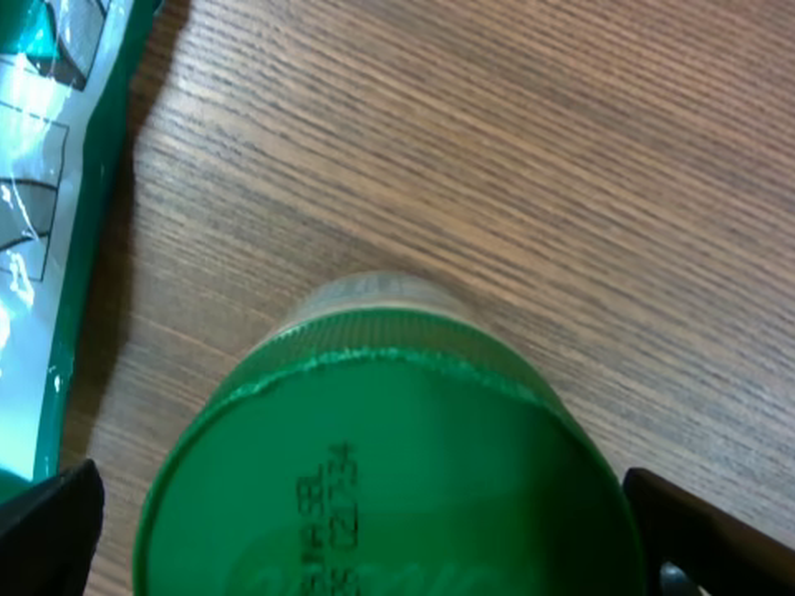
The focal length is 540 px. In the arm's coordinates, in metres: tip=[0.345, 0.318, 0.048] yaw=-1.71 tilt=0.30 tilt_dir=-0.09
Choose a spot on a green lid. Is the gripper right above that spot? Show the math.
Green lid: pixel (388, 471)
Going straight down, the gripper lands at: (358, 493)
Offset right in the picture: about 0.005 m
Offset up in the picture: about 0.016 m
Picture right, in the arm's axes = (cos(yaw), sin(yaw)) = (cos(-1.71), sin(-1.71)) = (-0.139, -0.990)
Picture up, in the arm's axes = (-sin(yaw), cos(yaw)) = (0.990, -0.139)
Move = offset right * picture right + offset up * picture up = 0.005 * (-0.139, -0.990) + 0.016 * (0.990, -0.139) = (0.015, -0.007) m
Goal = tip + move = (0.345, 0.318) + (0.015, -0.007) = (0.360, 0.311) m
Distance to move = sqrt(0.015^2 + (-0.007)^2) = 0.017 m
Lined up (within 0.02 m)? 0.017 < 0.02, so yes
